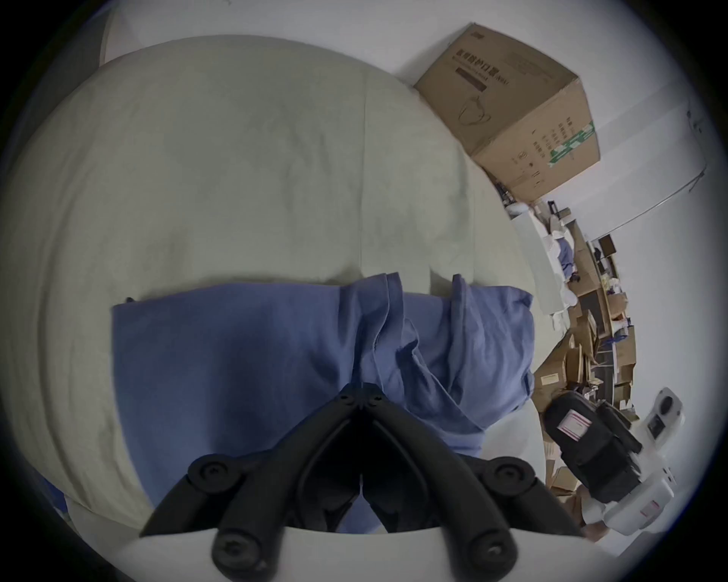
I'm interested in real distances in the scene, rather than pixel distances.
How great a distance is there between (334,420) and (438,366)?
122 millimetres

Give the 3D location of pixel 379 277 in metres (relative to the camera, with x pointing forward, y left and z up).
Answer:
(0.151, -0.010, 0.010)

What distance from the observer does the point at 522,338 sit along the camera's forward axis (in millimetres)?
223

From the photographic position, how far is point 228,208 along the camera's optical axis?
13.9cm

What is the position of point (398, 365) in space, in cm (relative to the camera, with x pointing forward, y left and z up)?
(14.8, -2.5, -5.3)

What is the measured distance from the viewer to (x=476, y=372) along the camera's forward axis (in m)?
0.174

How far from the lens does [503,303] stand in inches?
9.13

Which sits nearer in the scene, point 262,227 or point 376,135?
point 262,227

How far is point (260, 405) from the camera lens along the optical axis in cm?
10.5

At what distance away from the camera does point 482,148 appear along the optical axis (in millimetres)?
504

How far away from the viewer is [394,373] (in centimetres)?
14.2

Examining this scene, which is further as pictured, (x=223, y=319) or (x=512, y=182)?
(x=512, y=182)

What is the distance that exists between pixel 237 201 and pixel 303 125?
0.510 ft

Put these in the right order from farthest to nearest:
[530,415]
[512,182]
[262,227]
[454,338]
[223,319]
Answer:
[512,182], [530,415], [454,338], [262,227], [223,319]

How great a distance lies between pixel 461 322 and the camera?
0.181 metres

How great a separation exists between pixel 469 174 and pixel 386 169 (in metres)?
0.324

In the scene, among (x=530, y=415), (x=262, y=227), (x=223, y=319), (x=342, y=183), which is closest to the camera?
(x=223, y=319)

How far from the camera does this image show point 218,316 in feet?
0.352

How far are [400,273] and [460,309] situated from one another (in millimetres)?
67

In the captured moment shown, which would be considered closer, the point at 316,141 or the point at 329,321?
the point at 329,321

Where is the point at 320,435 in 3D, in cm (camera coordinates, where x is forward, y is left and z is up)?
(6.2, 1.5, -4.9)

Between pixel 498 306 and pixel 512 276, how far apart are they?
0.624 ft

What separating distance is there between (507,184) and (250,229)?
2.979ft
